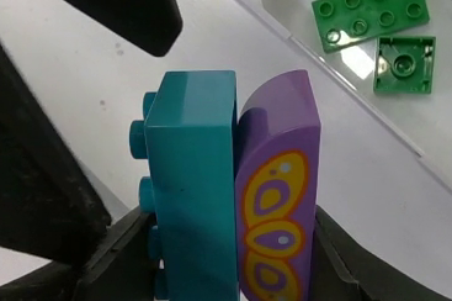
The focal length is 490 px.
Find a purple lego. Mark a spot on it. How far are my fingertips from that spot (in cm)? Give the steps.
Where the fingertips would meet: pixel (230, 214), depth ~ 14.9 cm
Purple lego: pixel (278, 136), depth ~ 10.4 cm
Forward = object depth - fingertip depth = 10.4 - 14.9 = -4.5 cm
Right of the fingertips ~ 1.2 cm
Down from the fingertips ~ -2.2 cm
Total distance = sqrt(forward**2 + right**2 + down**2) = sqrt((-4.5)**2 + 1.2**2 + (-2.2)**2) = 5.2 cm
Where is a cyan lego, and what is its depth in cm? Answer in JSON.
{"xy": [182, 136], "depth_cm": 10.4}
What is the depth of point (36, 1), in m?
0.354
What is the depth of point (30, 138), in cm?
7.0
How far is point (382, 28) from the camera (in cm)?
28.5
